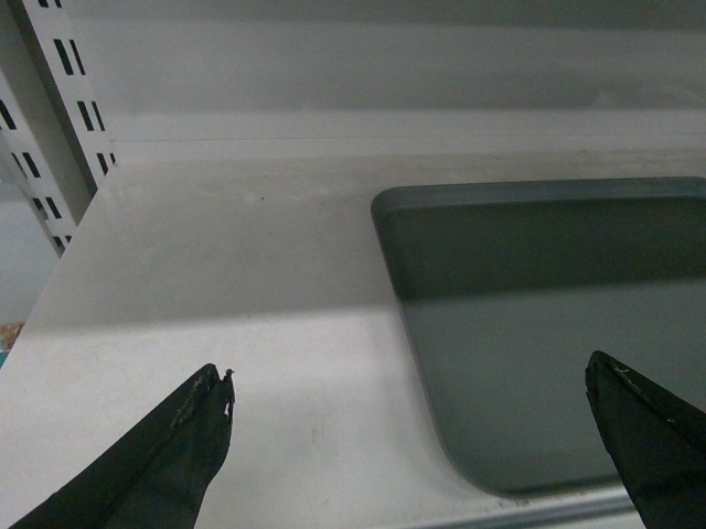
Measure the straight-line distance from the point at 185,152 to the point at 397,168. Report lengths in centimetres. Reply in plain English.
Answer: About 20.6 cm.
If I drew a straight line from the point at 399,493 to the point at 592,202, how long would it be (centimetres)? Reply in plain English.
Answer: Approximately 33.6 cm.
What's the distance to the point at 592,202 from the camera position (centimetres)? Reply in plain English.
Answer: 41.6 cm from the camera.
